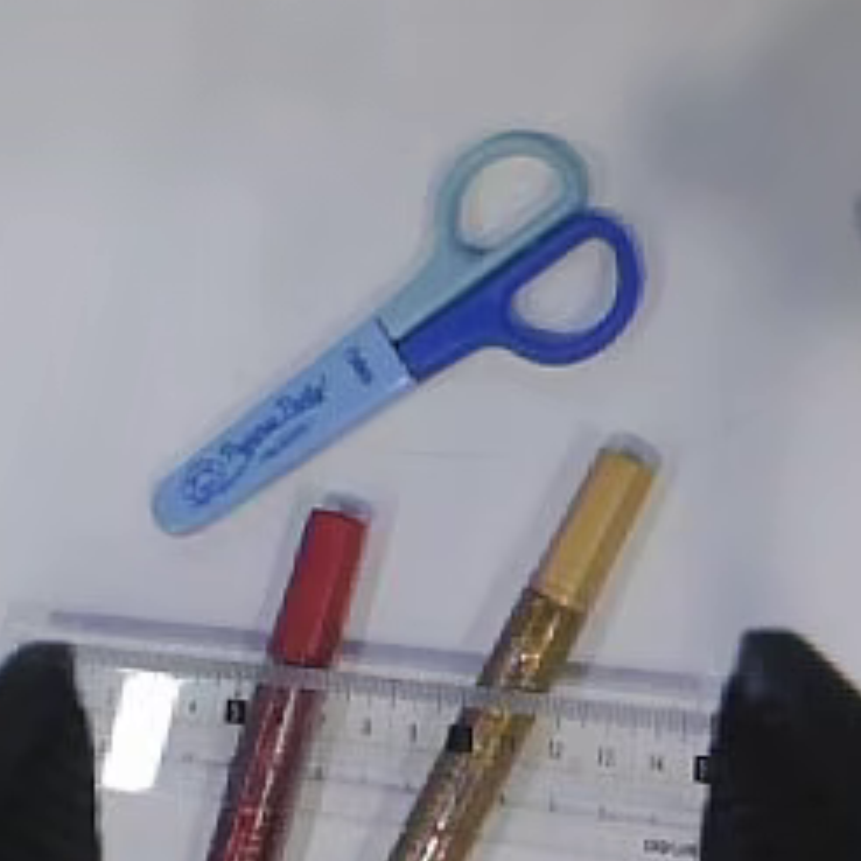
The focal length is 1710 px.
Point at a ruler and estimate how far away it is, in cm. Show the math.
Location: (614, 768)
Endpoints: (361, 819), (380, 645)
Span in the image = √((380 − 361)² + (819 − 645)²) = 175 px
Real span ≈ 3.6 cm
Distance from the camera = focal length × real span ÷ span in the image = 1710 × 3.6 ÷ 175 = 35.2 cm
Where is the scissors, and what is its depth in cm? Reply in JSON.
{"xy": [449, 313], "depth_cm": 37.0}
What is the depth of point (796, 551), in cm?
34.3
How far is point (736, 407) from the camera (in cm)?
35.1
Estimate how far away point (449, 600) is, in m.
0.367
